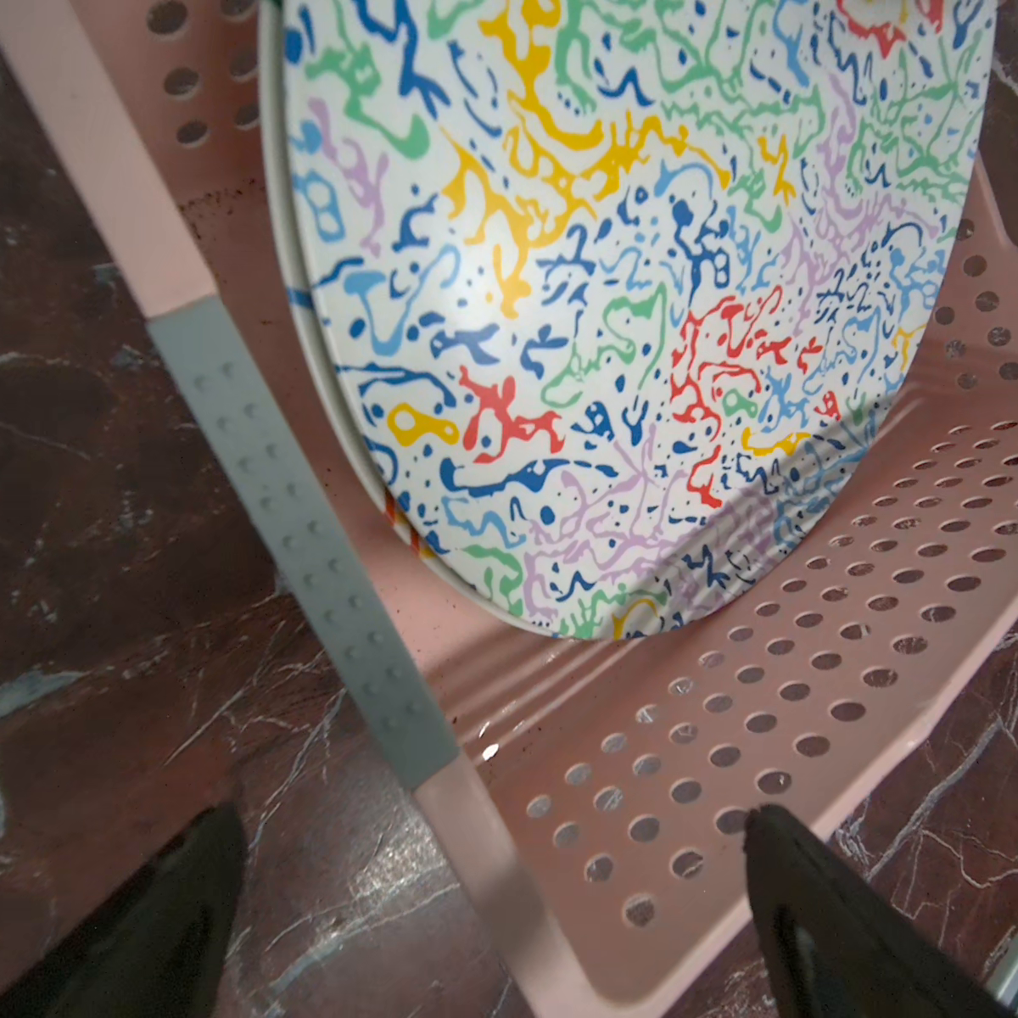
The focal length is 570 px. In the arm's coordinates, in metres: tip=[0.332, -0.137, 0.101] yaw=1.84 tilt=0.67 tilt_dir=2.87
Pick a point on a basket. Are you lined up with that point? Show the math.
Basket: pixel (90, 125)
Spot straight below the gripper: (483, 820)
Gap right in the picture ≈ -0.062 m
Gap up in the picture ≈ 0.100 m
Picture right, in the arm's axes = (cos(yaw), sin(yaw)) = (cos(1.84), sin(1.84)) = (-0.266, 0.964)
Picture up, in the arm's axes = (-sin(yaw), cos(yaw)) = (-0.964, -0.266)
Move = gap right × picture right + gap up × picture up = -0.062 × (-0.266, 0.964) + 0.100 × (-0.964, -0.266) = (-0.080, -0.086) m
Target = tip + move = (0.332, -0.137) + (-0.080, -0.086) = (0.252, -0.223) m
Distance to move = √((-0.080)² + (-0.086)²) = 0.117 m
Lined up (within 0.02 m)? 0.117 ≥ 0.02, so no
